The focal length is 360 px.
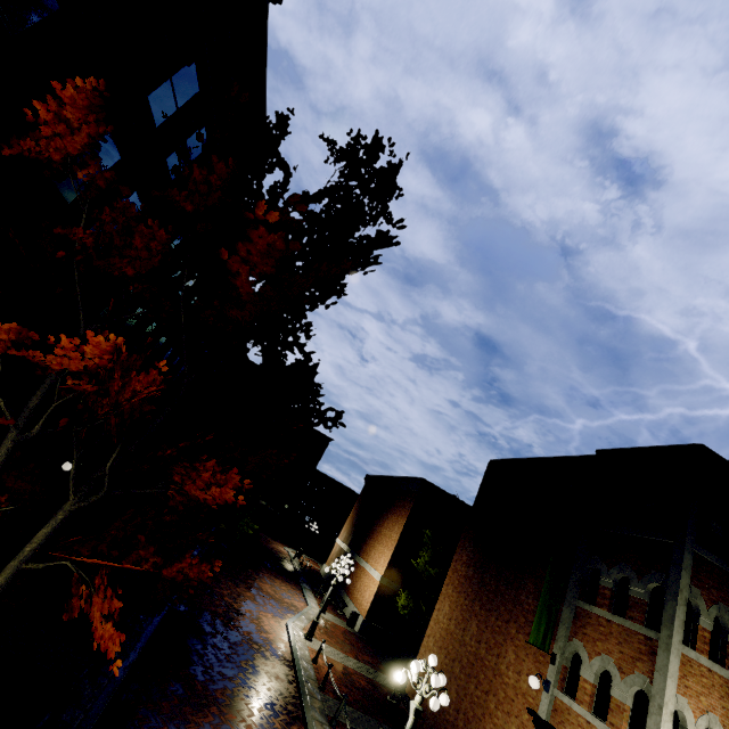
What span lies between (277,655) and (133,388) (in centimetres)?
1489

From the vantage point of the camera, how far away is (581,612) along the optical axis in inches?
446

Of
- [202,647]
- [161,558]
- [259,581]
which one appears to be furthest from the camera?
[259,581]

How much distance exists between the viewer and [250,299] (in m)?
5.43

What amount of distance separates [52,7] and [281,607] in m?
24.0

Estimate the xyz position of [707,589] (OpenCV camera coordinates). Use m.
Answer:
(9.13, 5.98, 9.70)

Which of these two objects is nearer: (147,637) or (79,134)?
(79,134)

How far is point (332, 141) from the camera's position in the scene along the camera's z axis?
5930 mm

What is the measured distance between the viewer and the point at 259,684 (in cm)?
1181

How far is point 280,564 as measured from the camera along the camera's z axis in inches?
1208

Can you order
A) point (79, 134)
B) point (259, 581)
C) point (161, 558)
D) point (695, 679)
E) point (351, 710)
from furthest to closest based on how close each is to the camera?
point (259, 581)
point (351, 710)
point (695, 679)
point (161, 558)
point (79, 134)

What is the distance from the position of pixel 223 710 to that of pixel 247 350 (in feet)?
83.0

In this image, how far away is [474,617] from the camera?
15016 mm

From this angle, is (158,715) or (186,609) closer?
(158,715)

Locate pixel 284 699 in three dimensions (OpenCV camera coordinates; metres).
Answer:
(-2.58, 10.77, 11.70)

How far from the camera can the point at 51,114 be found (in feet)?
13.1

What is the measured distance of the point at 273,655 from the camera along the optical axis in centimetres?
1426

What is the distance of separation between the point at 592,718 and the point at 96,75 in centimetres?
1832

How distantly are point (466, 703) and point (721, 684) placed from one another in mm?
7852

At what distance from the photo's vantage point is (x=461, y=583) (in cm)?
1684

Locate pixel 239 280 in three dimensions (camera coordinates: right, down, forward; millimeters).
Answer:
(-1794, -1204, 5242)

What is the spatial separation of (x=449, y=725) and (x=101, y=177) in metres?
18.9

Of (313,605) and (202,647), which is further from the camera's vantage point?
(313,605)
